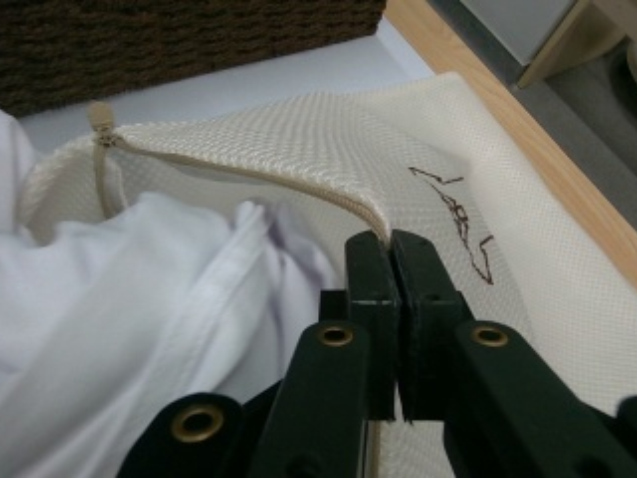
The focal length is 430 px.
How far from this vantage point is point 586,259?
292 mm

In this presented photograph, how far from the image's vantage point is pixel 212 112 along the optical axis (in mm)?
309

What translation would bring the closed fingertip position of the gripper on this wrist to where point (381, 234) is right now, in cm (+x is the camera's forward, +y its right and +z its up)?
(0.8, 0.1, 0.8)

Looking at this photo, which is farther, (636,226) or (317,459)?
(636,226)

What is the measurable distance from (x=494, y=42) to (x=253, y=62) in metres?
1.323

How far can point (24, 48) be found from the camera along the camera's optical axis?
0.243m

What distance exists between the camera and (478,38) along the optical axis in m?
1.414

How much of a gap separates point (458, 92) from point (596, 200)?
16.2 centimetres

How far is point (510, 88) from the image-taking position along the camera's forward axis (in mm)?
1359

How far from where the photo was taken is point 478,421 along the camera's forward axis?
0.195ft

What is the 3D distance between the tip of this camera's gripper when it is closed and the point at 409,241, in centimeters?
1.0

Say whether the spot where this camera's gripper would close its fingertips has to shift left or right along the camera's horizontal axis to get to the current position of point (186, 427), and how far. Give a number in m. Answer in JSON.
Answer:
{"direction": "left", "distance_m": 0.034}

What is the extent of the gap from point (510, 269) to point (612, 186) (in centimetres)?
123.4

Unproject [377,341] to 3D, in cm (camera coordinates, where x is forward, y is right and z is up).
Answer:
(7.9, 1.1, -1.9)

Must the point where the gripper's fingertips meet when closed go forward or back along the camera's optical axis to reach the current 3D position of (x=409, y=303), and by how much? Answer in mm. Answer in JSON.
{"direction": "back", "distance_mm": 31}

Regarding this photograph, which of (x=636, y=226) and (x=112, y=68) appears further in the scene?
(x=636, y=226)

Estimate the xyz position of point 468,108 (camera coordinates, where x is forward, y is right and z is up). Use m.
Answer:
(0.337, 0.120, 0.104)

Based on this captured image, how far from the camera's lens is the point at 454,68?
16.27 inches

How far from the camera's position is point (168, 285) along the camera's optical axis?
5.17 inches

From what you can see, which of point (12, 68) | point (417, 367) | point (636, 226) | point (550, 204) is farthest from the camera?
point (636, 226)

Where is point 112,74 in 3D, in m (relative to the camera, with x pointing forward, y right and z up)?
(0.284, -0.130, 0.105)

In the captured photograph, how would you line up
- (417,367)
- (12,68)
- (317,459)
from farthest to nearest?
(12,68) → (417,367) → (317,459)

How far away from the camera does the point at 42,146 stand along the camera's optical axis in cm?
27.0

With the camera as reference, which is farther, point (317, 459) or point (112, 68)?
point (112, 68)

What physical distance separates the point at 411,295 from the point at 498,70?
1539mm

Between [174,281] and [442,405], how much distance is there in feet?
0.286

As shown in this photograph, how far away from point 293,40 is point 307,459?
13.55 inches
